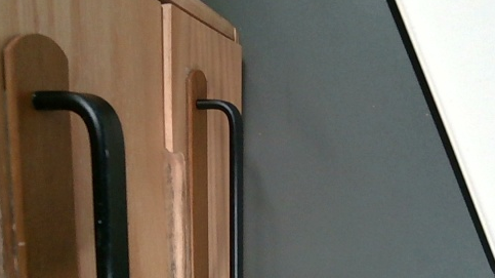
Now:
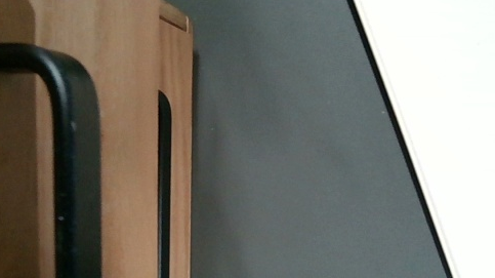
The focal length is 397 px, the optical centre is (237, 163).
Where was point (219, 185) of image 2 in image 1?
[268, 186]
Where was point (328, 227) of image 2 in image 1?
[375, 224]
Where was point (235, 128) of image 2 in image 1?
[282, 133]
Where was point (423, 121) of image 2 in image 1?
[466, 122]
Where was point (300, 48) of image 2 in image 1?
[345, 55]
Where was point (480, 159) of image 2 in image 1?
out of view
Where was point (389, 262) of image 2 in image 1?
[435, 255]
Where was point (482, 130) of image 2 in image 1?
out of view
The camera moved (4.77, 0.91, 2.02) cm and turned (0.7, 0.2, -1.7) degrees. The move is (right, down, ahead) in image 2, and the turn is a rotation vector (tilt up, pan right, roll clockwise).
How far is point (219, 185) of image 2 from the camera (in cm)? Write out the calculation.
In image 1: (268, 186)
Lens distortion: small
Corrected for the turn = (268, 186) rotated by (-0.7, -0.2, 1.7) degrees = (266, 192)
Parallax in x = 266 - 219 = 47 px
Pixels from centre = 266 - 237 = 29 px
Depth = (focal length * move right - pixels from centre * move ahead) / parallax = (397 * 4.77 - 29 * 2.02) / 47 = (1893.69 - 58.58) / 47 = 1835.11 / 47 = 39.0 cm
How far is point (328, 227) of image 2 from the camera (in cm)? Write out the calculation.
In image 1: (375, 224)
Lens distortion: small
Corrected for the turn = (375, 224) rotated by (-0.7, -0.2, 1.7) degrees = (372, 233)
Parallax in x = 372 - 328 = 44 px
Pixels from centre = 372 - 237 = 135 px
Depth = (focal length * move right - pixels from centre * move ahead) / parallax = (397 * 4.77 - 135 * 2.02) / 44 = (1893.69 - 272.7) / 44 = 1620.99 / 44 = 36.8 cm
